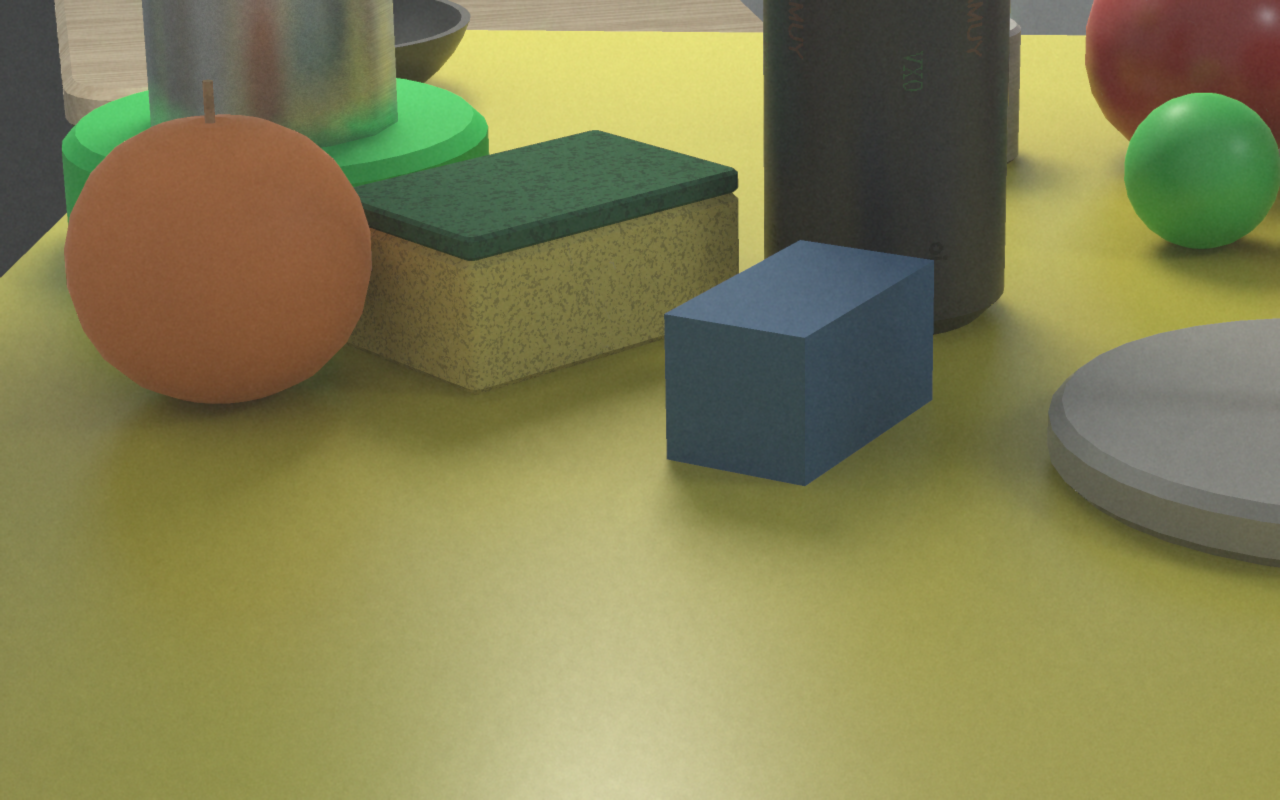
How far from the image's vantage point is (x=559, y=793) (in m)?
0.57

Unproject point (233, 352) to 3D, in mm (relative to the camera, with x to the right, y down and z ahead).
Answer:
(-95, -11, 736)

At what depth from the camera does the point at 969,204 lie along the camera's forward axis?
0.79m

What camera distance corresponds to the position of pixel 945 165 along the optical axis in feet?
2.58

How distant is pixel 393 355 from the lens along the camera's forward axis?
789 mm

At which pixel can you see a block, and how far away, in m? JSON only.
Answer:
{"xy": [798, 361], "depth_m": 0.698}

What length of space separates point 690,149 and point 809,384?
0.953 ft

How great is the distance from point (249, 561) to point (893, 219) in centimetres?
20.3

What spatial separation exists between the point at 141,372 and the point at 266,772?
0.19 m

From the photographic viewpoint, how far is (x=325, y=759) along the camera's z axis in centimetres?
58.1

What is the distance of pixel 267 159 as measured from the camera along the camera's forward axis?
0.74 m

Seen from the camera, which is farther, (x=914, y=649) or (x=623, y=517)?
(x=623, y=517)

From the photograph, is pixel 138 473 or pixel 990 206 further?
pixel 990 206

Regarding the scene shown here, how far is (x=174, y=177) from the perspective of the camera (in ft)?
2.40

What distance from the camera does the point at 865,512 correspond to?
27.23 inches

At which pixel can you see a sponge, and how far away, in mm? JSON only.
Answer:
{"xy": [541, 256], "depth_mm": 769}

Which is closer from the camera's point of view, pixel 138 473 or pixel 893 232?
pixel 138 473

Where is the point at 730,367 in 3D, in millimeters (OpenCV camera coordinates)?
(20, -7, 708)

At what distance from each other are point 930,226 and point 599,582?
17.5 cm
